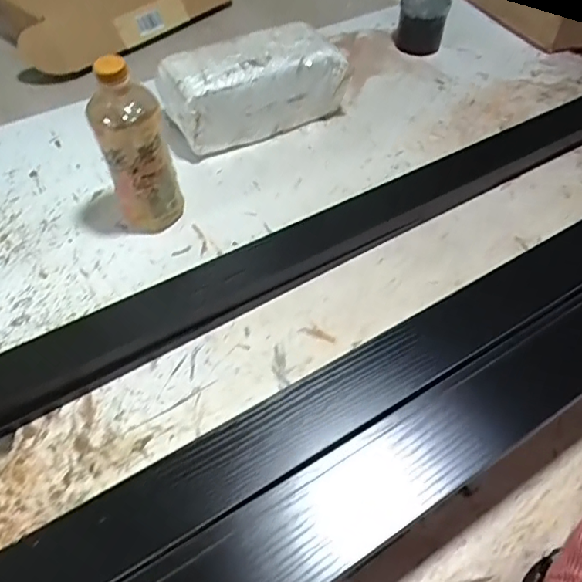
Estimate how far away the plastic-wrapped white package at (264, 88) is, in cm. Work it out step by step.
Opposite edges: (165, 111), (347, 61)
True size ≈ 26.3 cm
Size in pixels = sqrt((347 - 165)^2 + (111 - 61)^2) = 189 px
Focal length ≈ 530 px
Distance = focal length * true size / size in pixels = 530 * 26.3 / 189 = 73.8 cm
